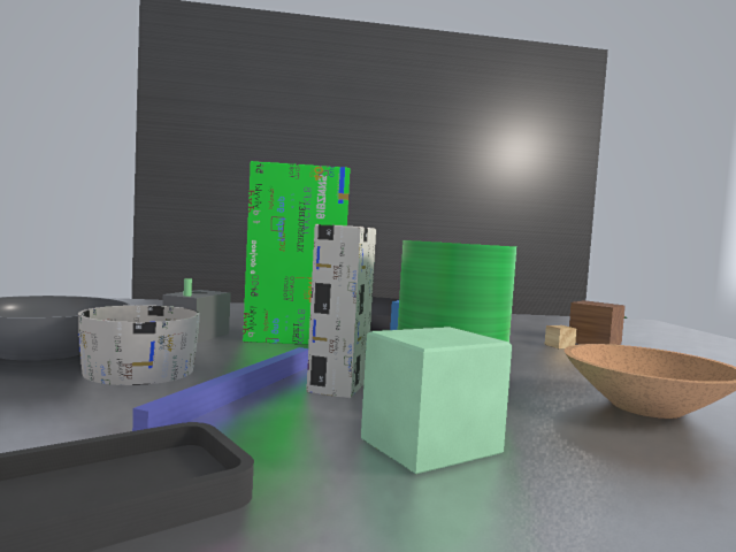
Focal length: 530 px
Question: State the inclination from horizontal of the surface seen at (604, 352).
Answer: Roughly 52 deg

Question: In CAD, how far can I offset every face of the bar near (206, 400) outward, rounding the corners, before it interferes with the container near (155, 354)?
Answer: Roughly 2 inches

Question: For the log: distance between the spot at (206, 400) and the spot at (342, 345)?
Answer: Roughly 4 inches

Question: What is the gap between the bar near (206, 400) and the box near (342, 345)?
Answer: Roughly 1 inch

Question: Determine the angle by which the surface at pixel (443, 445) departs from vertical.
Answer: Roughly 0 deg

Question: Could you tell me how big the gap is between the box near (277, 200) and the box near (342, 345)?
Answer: Roughly 5 inches

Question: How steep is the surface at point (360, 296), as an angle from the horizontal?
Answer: Roughly 90 deg

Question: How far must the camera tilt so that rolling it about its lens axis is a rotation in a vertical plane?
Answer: Roughly 4 deg

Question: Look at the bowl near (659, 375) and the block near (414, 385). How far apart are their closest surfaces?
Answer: Roughly 4 inches

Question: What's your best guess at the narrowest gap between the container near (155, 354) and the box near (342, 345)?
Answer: Roughly 4 inches

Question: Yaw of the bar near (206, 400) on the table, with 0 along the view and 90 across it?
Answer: Roughly 20 deg

